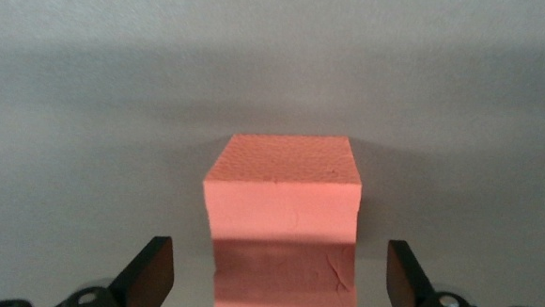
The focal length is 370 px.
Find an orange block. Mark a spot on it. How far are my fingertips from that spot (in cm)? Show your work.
Where the fingertips would meet: at (280, 260), depth ≈ 16.4 cm
Orange block: at (283, 194), depth ≈ 13.4 cm
Ahead = object depth − fingertip depth = 13.4 − 16.4 = -3.0 cm
Right of the fingertips ≈ 0.3 cm
Down from the fingertips ≈ -3.6 cm
Straight-line distance = √(ahead² + right² + down²) = √((-3.0)² + 0.3² + (-3.6)²) = 4.7 cm
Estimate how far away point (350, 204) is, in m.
0.14
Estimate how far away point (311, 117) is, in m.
0.18
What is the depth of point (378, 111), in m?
0.18
